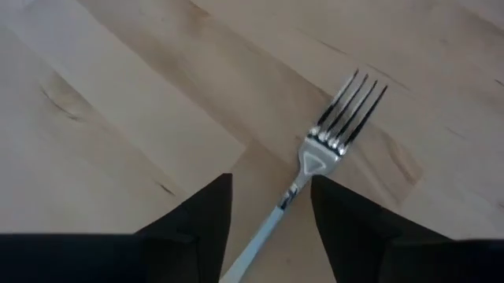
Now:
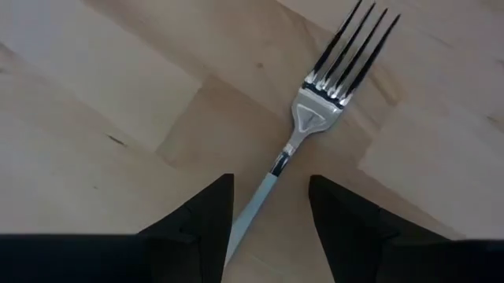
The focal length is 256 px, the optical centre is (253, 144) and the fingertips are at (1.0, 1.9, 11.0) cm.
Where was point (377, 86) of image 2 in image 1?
[395, 161]
